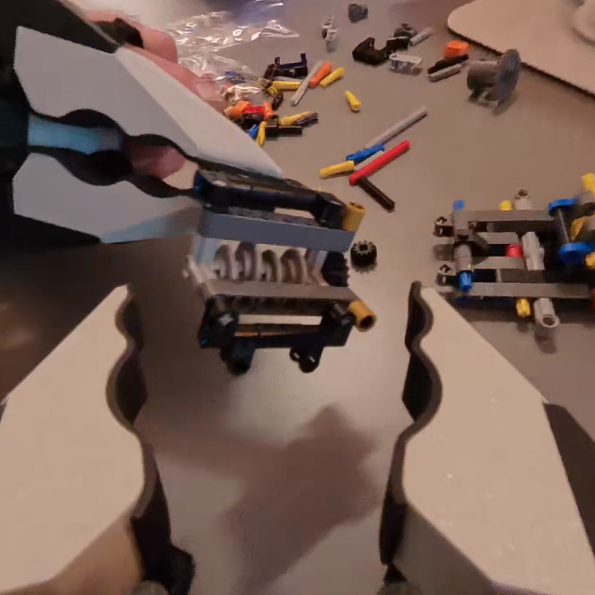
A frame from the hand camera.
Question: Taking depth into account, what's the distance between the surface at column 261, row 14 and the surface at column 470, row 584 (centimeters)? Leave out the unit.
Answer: 49.7

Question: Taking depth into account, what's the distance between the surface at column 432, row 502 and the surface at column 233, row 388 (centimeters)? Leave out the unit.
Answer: 15.1

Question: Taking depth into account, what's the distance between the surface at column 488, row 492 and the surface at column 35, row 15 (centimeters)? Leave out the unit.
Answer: 19.2

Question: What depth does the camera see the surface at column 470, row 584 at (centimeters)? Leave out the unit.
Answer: 6.2

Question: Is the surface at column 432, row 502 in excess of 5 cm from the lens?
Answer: Yes

